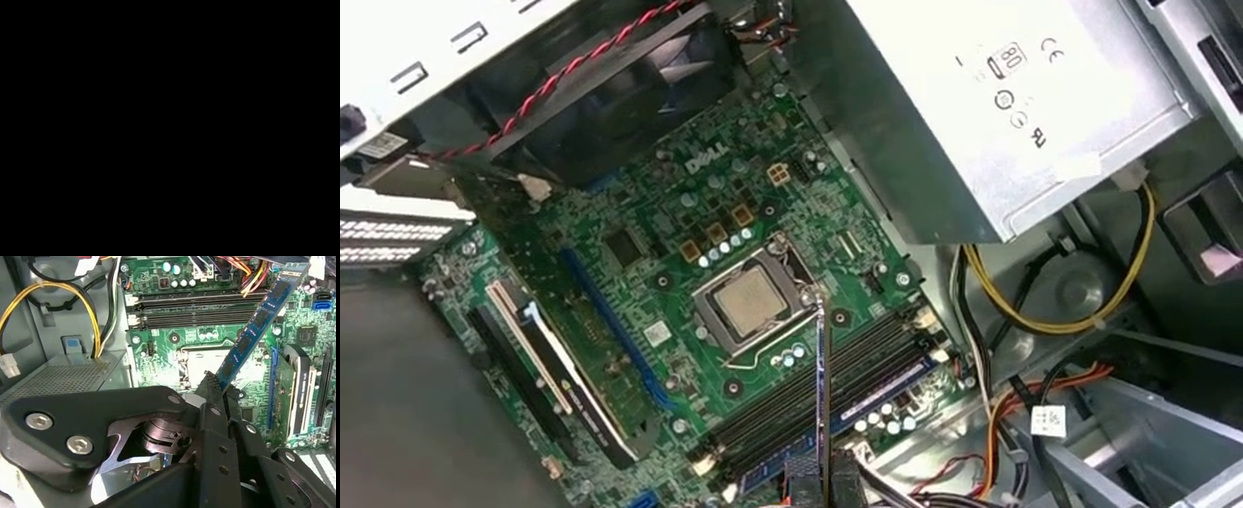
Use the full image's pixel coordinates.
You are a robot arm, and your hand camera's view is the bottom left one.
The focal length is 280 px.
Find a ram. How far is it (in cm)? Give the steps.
Pixel: (256, 326)
Edge pixels: (220, 380), (299, 264)
Size in the image = sqrt((299 - 220)^2 + (380 - 264)^2) = 140 px
Physical size ≈ 7.5 cm
Distance = focal length * physical size / size in the image = 280 * 7.5 / 140 = 15.0 cm
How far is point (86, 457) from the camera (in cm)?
7.0
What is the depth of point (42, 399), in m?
0.079
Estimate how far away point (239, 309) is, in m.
0.291
